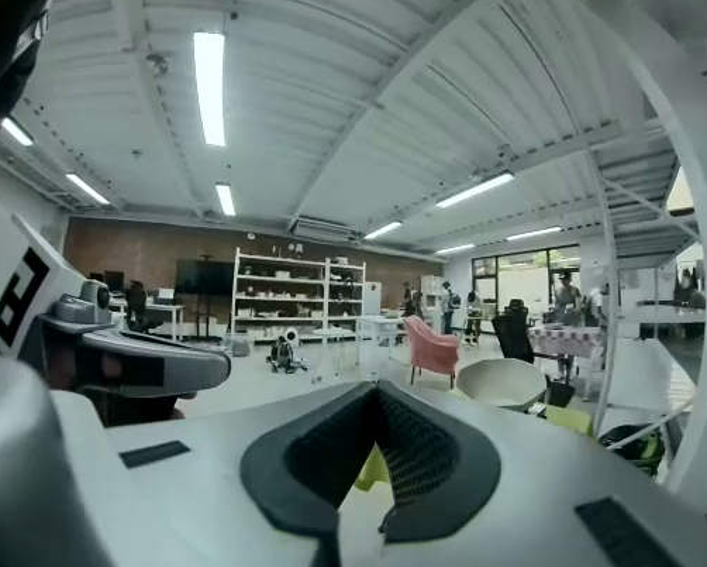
Which is the more faraway one, the pan @ (517, 382) or the pink chair @ (431, 346)?
Of the pan @ (517, 382) and the pink chair @ (431, 346), the one sitting further away is the pink chair.
Which of the point at (511, 202) and the point at (266, 344) is the camera farther from?
Of the point at (511, 202) and the point at (266, 344), the one with the larger depth is the point at (266, 344).
Distance from the pink chair @ (431, 346) to the pan @ (517, 382)?
Measured point to point, the pan @ (517, 382) and the pink chair @ (431, 346) are 1.79 m apart.
Tell which is farther away: the point at (255, 336) or the point at (242, 148).
In terms of distance to the camera, between the point at (255, 336) and the point at (242, 148) the larger belongs to the point at (255, 336).
Tell me the distance from the viewpoint to the point at (330, 302).
Looking through the camera, the point at (330, 302) is about 5.08 m away.
Which is more close to camera, the point at (423, 157) or the point at (255, 169)?
Measured from the camera, the closer of the point at (423, 157) and the point at (255, 169) is the point at (423, 157).
How far do you reckon the point at (330, 302) is from the point at (242, 148)?
The point at (242, 148) lies at a distance from the point at (330, 302) of about 3.61 m.
